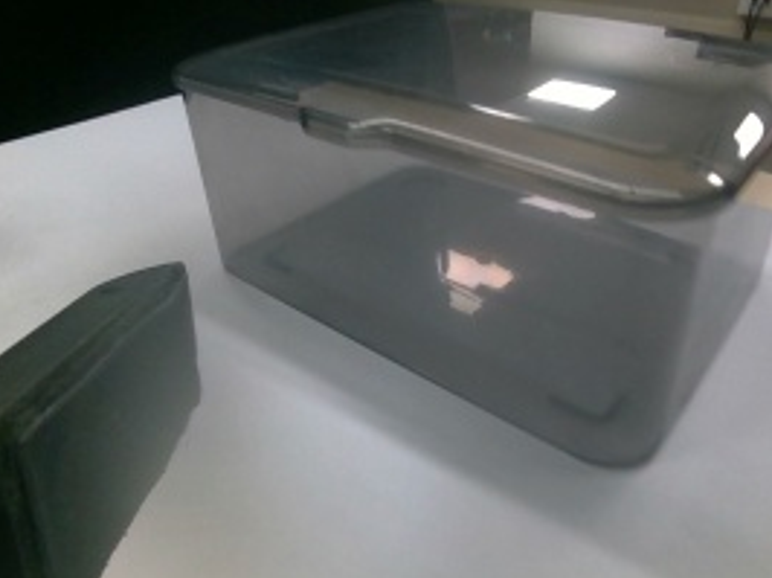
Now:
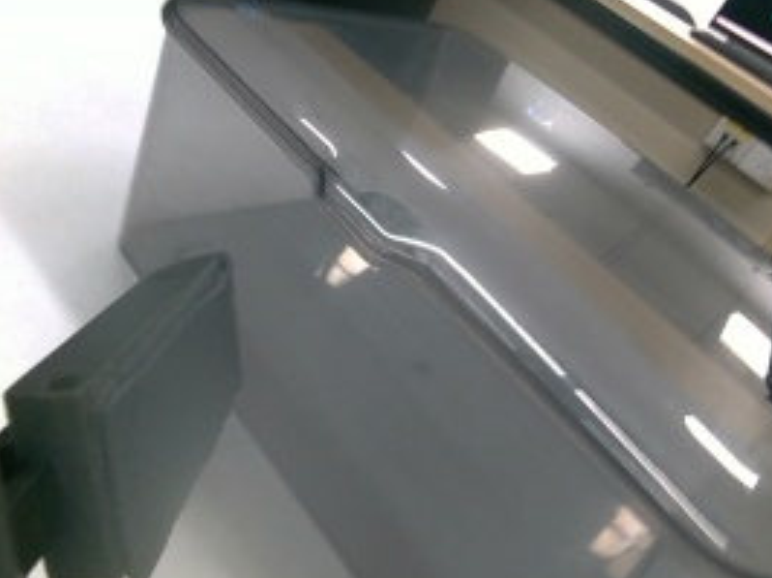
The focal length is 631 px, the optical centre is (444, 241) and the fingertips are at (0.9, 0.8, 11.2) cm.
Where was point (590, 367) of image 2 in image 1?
[509, 138]
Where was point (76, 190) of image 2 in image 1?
[182, 247]
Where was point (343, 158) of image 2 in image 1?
[314, 99]
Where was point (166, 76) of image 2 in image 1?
[196, 126]
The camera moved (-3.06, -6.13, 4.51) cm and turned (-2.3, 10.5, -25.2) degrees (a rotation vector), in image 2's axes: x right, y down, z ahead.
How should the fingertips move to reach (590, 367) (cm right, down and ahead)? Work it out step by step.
In image 1: (509, 138)
Lens distortion: small
Without the rotation = (509, 138) rotated by (2.3, -10.5, 25.2) degrees = (440, 126)
Shift in y = 126 − 367 = -241 px
Pixels from centre = 126 − 241 = -115 px
Depth = (focal length × move down − pixels from centre × move ahead) ÷ shift = (631 × (-6.13) − (-115) × 4.51) ÷ (-241) = (-3868.03 − (-518.65)) ÷ (-241) = -3349.38 ÷ (-241) = 13.9 cm
Right of the camera = (x − centre x) × depth ÷ focal length = (590 − 444) × 13.9 ÷ 631 = 3.2 cm
Down from the camera = (y − centre y) × depth ÷ focal length = (367 − 241) × 13.9 ÷ 631 = 2.8 cm
From the fingertips = (right, down, depth) − fingertips = (3.2, 2.8, 13.9) − (0.9, 0.8, 11.2) = (2.3, 2.0, 2.7) cm
Between the fingers? no
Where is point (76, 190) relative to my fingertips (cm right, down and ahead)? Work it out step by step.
In image 1: (182, 247)
Lens distortion: small
Without the rotation = (182, 247) rotated by (2.3, -10.5, 25.2) degrees = (67, 71)
Shift in y = 71 − 190 = -119 px
Pixels from centre = 71 − 241 = -170 px
Depth = (focal length × move down − pixels from centre × move ahead) ÷ shift = (631 × (-6.13) − (-170) × 4.51) ÷ (-119) = (-3868.03 − (-766.7)) ÷ (-119) = -3101.33 ÷ (-119) = 26.1 cm
Right of the camera = (x − centre x) × depth ÷ focal length = (76 − 444) × 26.1 ÷ 631 = -15.2 cm
Down from the camera = (y − centre y) × depth ÷ focal length = (190 − 241) × 26.1 ÷ 631 = -2.1 cm
From the fingertips = (right, down, depth) − fingertips = (-15.2, -2.1, 26.1) − (0.9, 0.8, 11.2) = (-16.1, -2.9, 14.9) cm
Between the fingers? no
